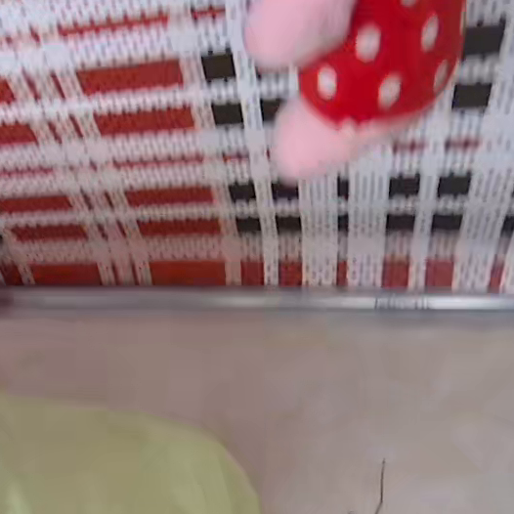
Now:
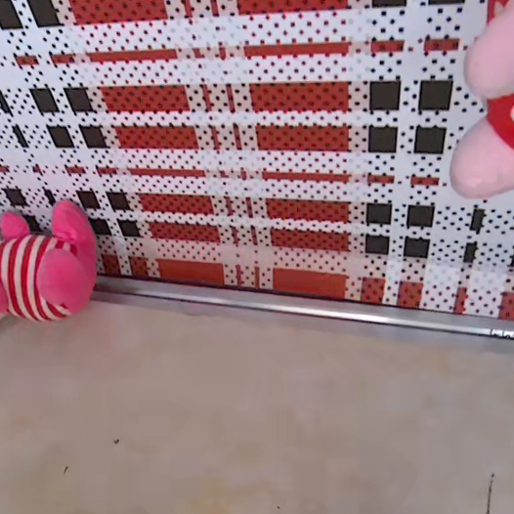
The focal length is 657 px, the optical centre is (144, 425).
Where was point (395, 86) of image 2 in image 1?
[227, 55]
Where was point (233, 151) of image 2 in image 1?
[76, 143]
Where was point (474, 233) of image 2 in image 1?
[343, 203]
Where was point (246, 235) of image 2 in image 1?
[113, 229]
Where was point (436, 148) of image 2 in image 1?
[274, 121]
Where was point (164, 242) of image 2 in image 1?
[30, 246]
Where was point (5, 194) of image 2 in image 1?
out of view
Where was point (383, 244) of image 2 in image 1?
[254, 225]
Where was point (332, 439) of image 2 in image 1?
[219, 441]
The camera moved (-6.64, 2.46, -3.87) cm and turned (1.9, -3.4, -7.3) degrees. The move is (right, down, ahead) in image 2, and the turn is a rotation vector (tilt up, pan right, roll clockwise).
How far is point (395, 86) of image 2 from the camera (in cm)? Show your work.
In image 1: (227, 55)
Lens distortion: small, but non-square pixels can throw off triangulation
Depth ≈ 42.1 cm
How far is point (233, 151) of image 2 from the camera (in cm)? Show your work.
In image 1: (76, 143)
Lens distortion: small, but non-square pixels can throw off triangulation
Depth ≈ 50.8 cm
